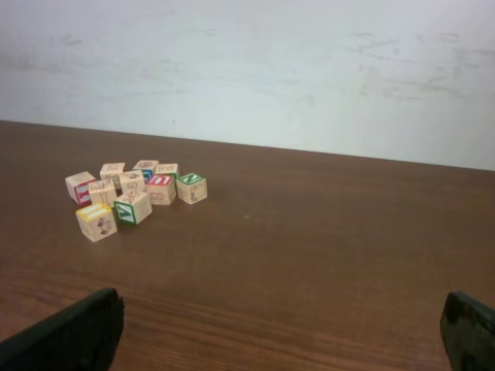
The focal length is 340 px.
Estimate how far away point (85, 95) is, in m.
0.67
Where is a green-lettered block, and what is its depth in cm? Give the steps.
Location: (131, 209)
Endpoints: (131, 192), (136, 224)
Size in the image = sqrt((136 - 131)^2 + (224 - 192)^2) = 32 px
Real size: about 4.0 cm
Depth = focal length * real size / size in the image = 340 * 4.0 / 32 = 42.5 cm
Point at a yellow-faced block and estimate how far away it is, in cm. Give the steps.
Location: (96, 221)
Endpoints: (90, 205), (103, 238)
Size in the image = sqrt((103 - 90)^2 + (238 - 205)^2) = 35 px
Real size: about 4.1 cm
Depth = focal length * real size / size in the image = 340 * 4.1 / 35 = 39.8 cm
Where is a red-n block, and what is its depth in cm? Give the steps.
Location: (161, 188)
Endpoints: (160, 174), (160, 205)
Size in the image = 205 - 174 = 31 px
Real size: about 4.2 cm
Depth = focal length * real size / size in the image = 340 * 4.2 / 31 = 46.1 cm
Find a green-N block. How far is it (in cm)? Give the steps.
Location: (191, 186)
Endpoints: (176, 188), (206, 188)
Size in the image = 206 - 176 = 30 px
Real size: about 4.0 cm
Depth = focal length * real size / size in the image = 340 * 4.0 / 30 = 45.3 cm
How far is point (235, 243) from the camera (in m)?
0.39
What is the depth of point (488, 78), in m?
0.52
